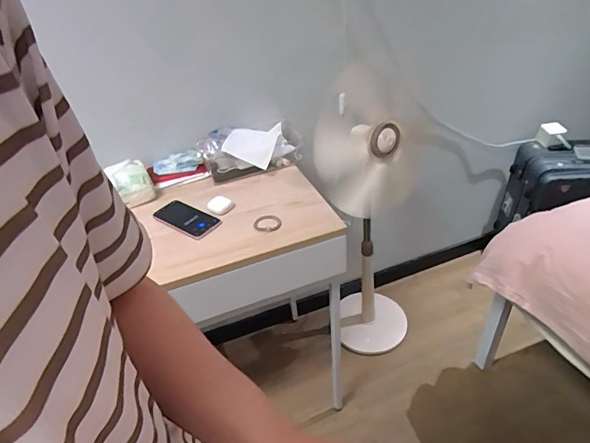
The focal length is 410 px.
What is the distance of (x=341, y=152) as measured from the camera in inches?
42.69

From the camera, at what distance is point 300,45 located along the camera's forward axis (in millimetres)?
1072

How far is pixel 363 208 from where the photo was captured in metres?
1.058

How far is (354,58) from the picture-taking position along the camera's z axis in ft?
3.292

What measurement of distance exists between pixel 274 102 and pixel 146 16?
1.678 feet

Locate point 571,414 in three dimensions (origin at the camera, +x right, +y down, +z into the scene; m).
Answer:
(0.761, 0.529, 1.121)

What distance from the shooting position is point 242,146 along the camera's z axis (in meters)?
0.972

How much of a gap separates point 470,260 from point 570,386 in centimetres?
58.7

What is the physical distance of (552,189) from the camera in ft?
4.357

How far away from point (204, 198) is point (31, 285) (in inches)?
30.83

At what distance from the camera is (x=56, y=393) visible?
0.165 m

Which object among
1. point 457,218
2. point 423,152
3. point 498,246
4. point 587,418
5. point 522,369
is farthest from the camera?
point 457,218

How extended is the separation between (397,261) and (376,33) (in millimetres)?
882

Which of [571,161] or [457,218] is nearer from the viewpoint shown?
[571,161]

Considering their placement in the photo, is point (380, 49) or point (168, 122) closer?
point (380, 49)

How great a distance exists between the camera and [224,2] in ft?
3.748

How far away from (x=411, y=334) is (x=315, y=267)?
804mm

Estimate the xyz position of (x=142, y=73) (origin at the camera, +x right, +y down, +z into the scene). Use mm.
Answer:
(-498, -482, 1331)

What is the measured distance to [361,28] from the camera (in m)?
1.156

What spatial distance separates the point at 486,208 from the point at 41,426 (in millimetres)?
1699

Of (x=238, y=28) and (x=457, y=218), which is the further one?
(x=457, y=218)

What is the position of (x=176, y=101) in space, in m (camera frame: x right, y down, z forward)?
(-0.386, -0.393, 1.331)

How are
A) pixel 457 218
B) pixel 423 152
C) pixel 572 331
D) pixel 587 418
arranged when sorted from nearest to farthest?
pixel 572 331 < pixel 587 418 < pixel 423 152 < pixel 457 218
